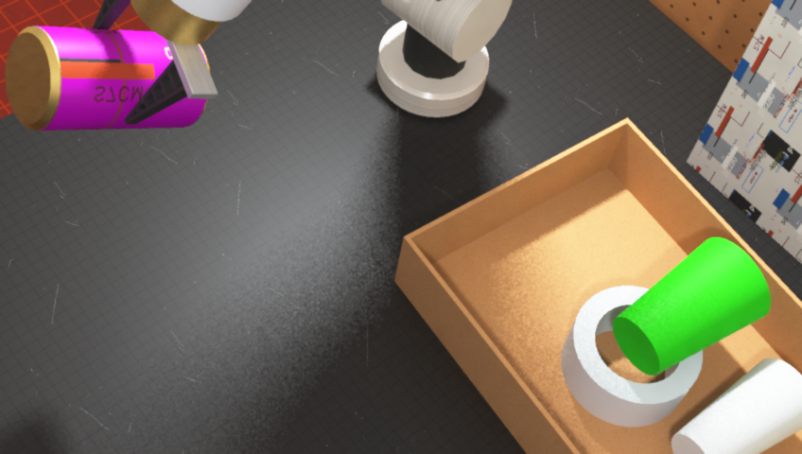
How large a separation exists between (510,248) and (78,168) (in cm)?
41.2

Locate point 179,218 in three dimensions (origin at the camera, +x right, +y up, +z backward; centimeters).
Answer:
(-20.4, 0.7, -106.6)

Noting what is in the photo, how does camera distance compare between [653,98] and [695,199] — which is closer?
[695,199]

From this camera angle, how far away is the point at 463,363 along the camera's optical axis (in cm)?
100.5

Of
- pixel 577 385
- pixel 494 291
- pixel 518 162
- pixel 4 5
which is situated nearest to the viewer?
pixel 577 385

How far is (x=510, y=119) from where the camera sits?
1174mm

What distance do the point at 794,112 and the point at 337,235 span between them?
425 mm

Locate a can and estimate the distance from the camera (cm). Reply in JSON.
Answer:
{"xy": [90, 78], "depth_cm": 72.9}

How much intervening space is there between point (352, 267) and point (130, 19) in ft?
4.41

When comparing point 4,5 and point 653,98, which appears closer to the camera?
point 653,98

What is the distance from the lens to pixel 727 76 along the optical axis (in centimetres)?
124.0

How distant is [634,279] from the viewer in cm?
108.1

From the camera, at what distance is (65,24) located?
2212mm

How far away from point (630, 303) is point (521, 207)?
14.7 centimetres

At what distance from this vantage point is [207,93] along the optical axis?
2.320ft

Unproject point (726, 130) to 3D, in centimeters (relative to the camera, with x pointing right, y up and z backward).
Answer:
(31.0, 9.1, -110.0)

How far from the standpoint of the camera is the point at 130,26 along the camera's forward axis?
7.307 feet

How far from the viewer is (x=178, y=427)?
0.96 metres
